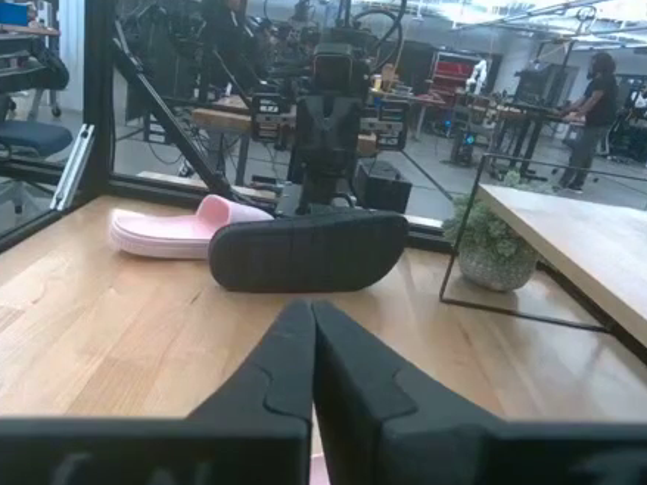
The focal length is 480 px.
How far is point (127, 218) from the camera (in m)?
0.581
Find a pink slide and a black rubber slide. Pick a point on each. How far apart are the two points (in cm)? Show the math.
Pink slide: at (146, 235), depth ~ 55.5 cm
Black rubber slide: at (316, 254), depth ~ 52.4 cm
Offset in the image plane ~ 19.3 cm
Depth offset = 55.5 - 52.4 = 3.1 cm
Distance = sqrt(offset in the image plane**2 + depth offset**2) = sqrt(19.3**2 + 3.1**2) = 19.5 cm
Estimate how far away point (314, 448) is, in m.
0.325
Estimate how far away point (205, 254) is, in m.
0.588
